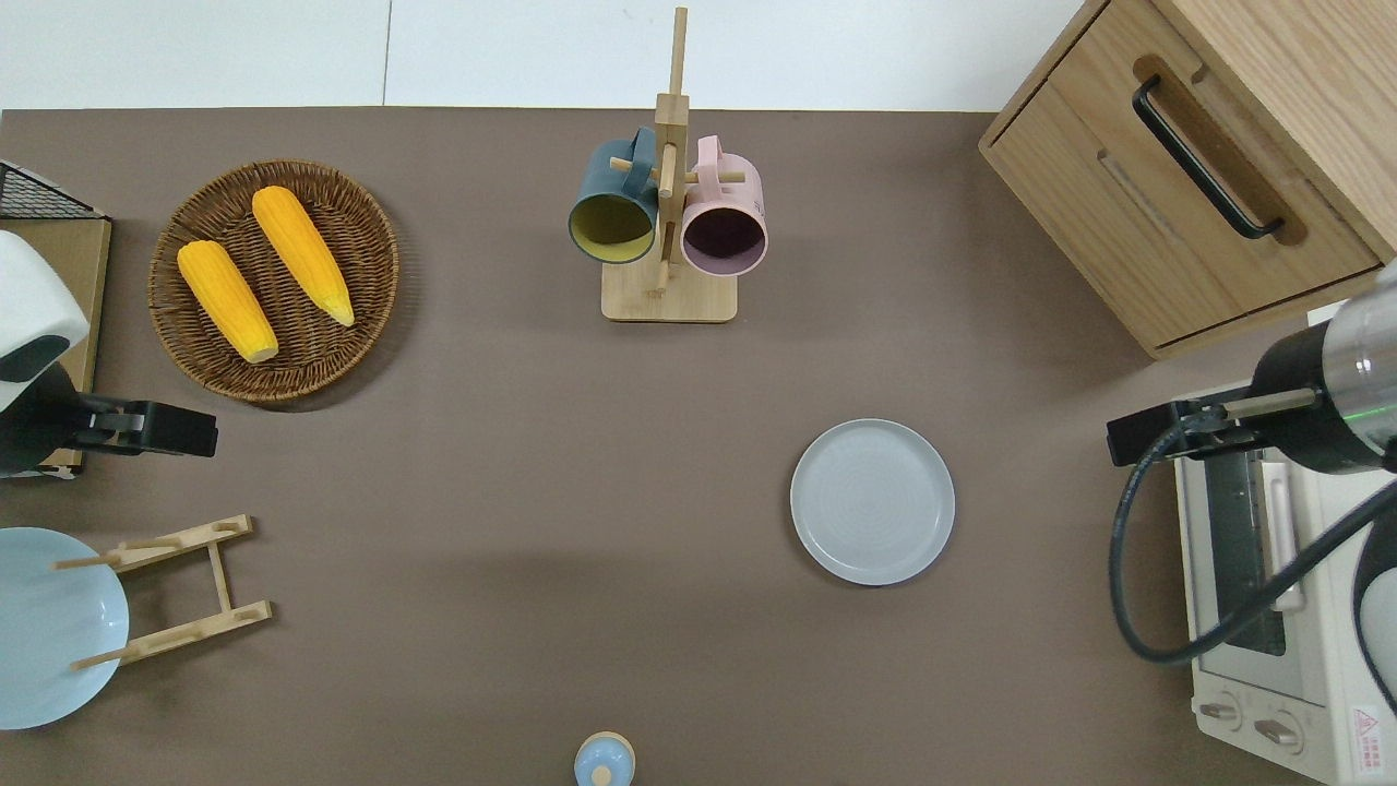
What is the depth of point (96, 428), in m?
0.440
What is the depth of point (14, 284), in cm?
35.7
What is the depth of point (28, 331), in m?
0.353
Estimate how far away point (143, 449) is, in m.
0.474
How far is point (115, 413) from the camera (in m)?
0.450
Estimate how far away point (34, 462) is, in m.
0.414
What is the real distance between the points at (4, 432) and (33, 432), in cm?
1.5
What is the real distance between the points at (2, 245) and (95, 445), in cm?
14.1
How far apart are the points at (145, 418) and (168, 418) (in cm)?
1.5
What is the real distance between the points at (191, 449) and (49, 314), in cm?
13.7
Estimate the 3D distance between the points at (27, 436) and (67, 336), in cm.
7.7
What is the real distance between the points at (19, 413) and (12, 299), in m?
0.069
